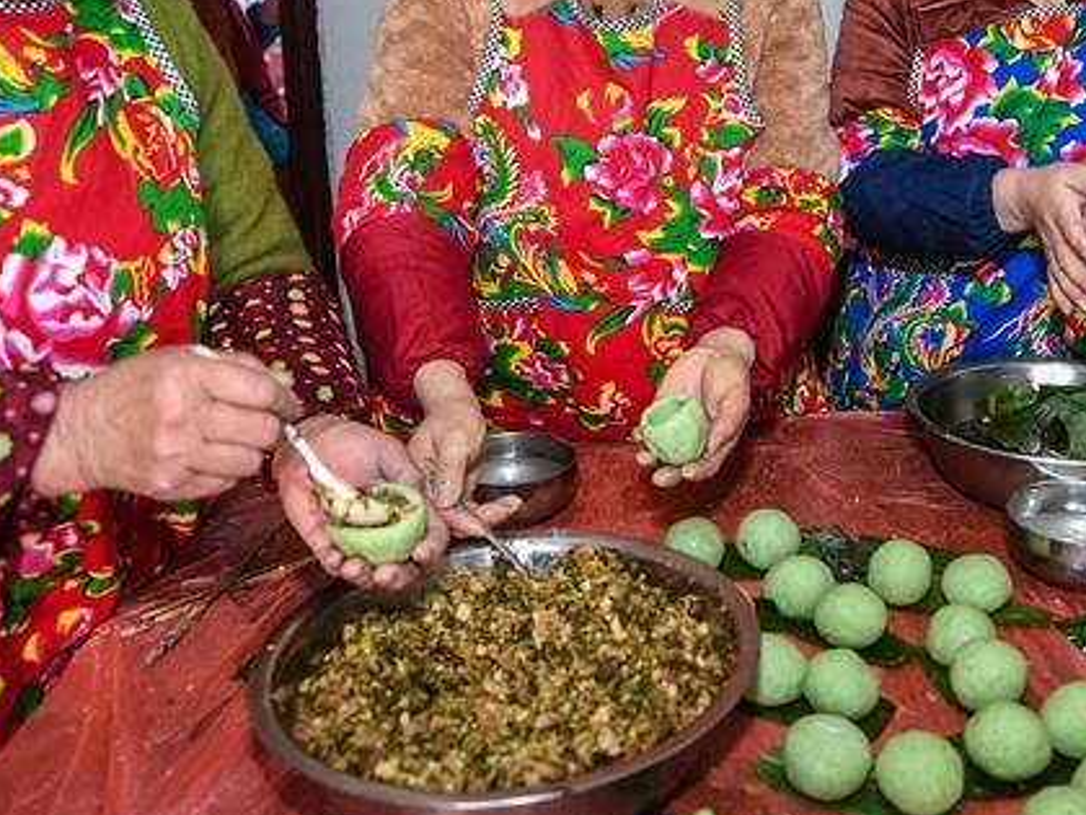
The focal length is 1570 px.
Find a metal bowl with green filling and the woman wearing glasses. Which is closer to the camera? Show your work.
Metal bowl with green filling: pixel (505, 694), depth ≈ 96.1 cm
Woman wearing glasses: pixel (1030, 58), depth ≈ 163.9 cm
Compare the depths: 96.1 < 163.9
Closer to the camera: metal bowl with green filling
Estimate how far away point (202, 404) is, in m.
0.970
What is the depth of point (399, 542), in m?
1.028
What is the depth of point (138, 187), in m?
1.170
